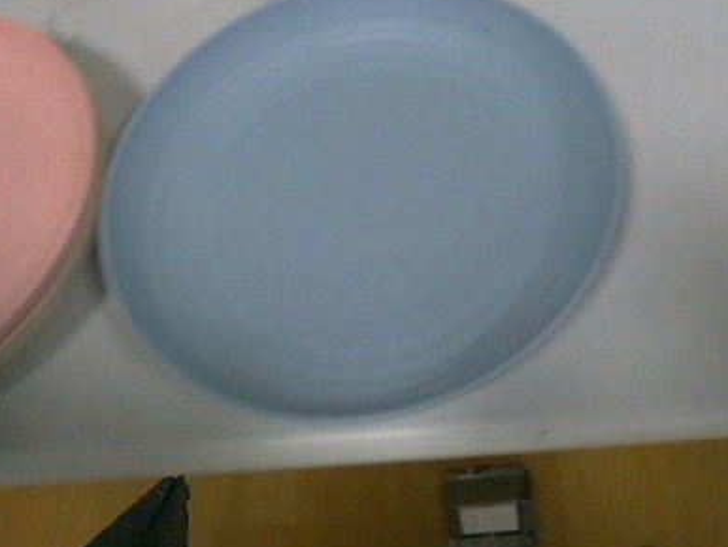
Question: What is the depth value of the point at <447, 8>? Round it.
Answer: 36 centimeters

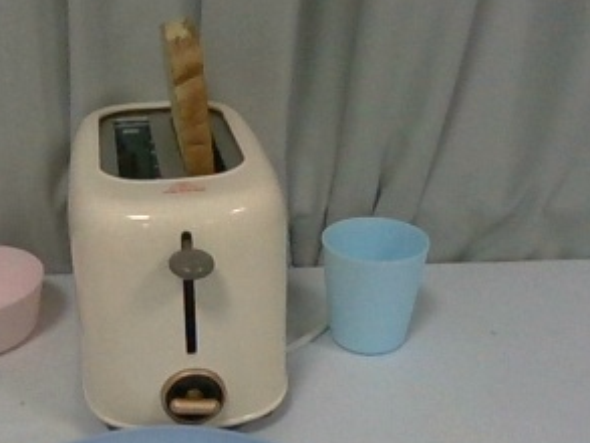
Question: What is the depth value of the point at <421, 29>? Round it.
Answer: 62 centimeters

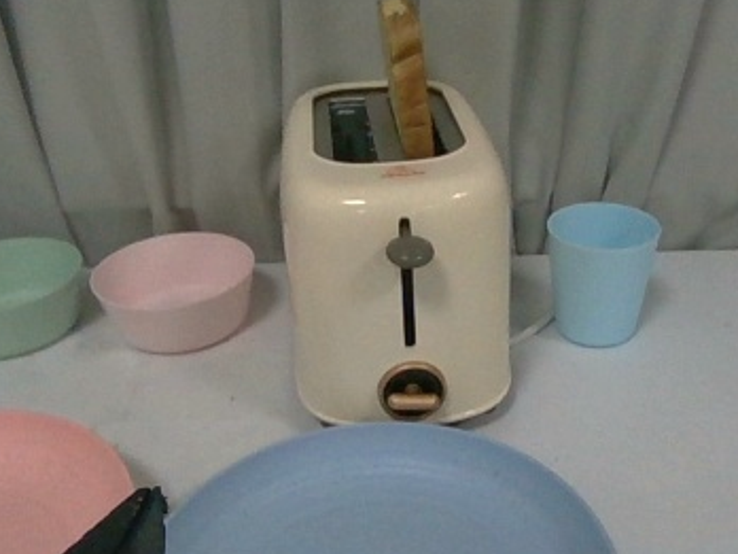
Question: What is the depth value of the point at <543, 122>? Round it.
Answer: 64 centimeters

